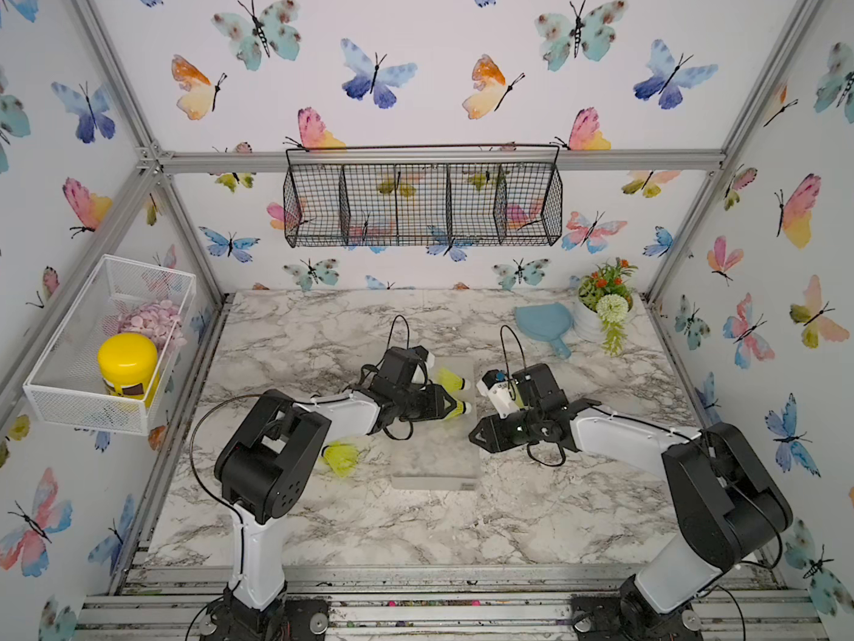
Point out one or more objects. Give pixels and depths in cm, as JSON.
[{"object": "yellow lidded jar", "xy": [128, 362], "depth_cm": 64.1}, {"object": "aluminium base rail", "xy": [444, 609], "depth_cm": 77.7}, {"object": "white potted artificial plant", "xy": [605, 297], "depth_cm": 101.9}, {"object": "pink flower ball", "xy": [161, 321], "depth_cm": 70.5}]
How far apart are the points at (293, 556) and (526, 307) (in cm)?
80.6
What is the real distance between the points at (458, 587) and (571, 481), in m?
0.301
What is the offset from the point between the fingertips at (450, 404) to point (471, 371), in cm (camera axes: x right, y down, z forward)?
5.1, -6.6, 5.0
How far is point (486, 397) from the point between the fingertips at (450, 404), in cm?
11.7
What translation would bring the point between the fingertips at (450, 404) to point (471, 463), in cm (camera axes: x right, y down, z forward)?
4.1, 11.6, -2.9
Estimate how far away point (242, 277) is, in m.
1.220
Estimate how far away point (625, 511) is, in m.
0.878
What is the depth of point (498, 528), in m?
0.857
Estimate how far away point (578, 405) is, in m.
0.700
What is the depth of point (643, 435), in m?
0.559
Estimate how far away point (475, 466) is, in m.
0.928
